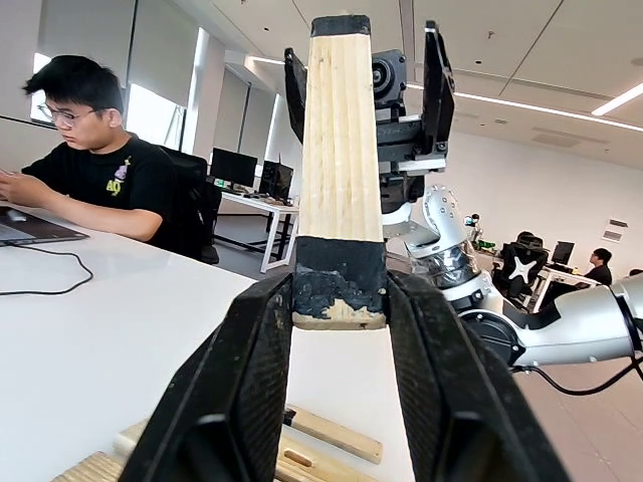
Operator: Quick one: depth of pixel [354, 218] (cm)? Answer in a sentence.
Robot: Pixel [354, 218] sits 10.3 cm from the camera.
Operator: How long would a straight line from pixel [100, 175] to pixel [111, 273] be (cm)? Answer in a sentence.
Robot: The vector from pixel [100, 175] to pixel [111, 273] has a length of 50.5 cm.
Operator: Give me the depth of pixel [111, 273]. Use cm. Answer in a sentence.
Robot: Pixel [111, 273] appears at a camera distance of 64.9 cm.
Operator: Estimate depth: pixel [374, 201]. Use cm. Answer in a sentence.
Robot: In camera coordinates, pixel [374, 201] has a depth of 10.5 cm.
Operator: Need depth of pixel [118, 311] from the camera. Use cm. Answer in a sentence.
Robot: Pixel [118, 311] is at a depth of 51.5 cm.
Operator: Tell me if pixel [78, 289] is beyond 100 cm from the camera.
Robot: no
